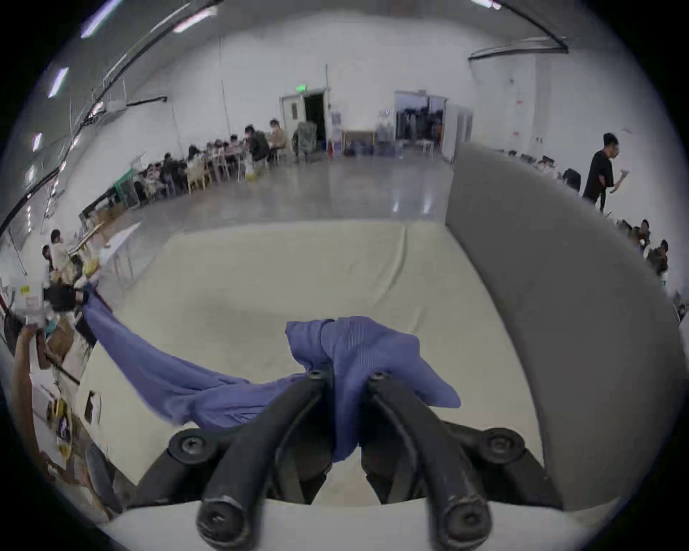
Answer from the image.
The distance from the camera to the spot at pixel x=437, y=131 comes out to seventeen feet.
The distance from the camera to the spot at pixel x=273, y=158 comes out to fifteen feet.
The distance from the camera to the spot at pixel x=407, y=164 comes out to fifteen feet.
